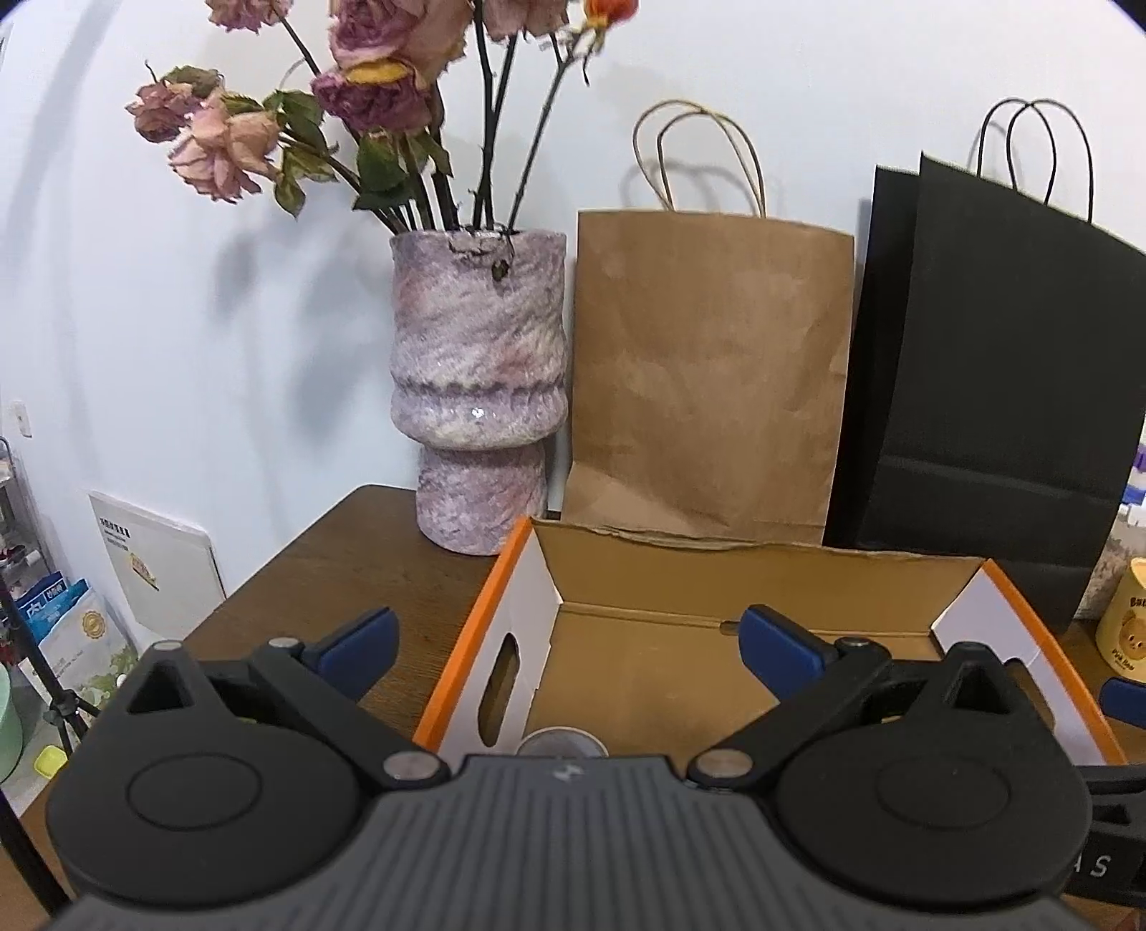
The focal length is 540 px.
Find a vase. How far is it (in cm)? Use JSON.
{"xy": [479, 357], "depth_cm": 33.2}
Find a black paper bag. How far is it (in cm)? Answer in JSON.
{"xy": [996, 382], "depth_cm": 26.8}
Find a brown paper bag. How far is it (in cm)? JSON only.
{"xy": [714, 328], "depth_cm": 35.2}
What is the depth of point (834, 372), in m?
0.343
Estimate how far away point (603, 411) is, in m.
0.403
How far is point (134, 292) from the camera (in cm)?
53.3
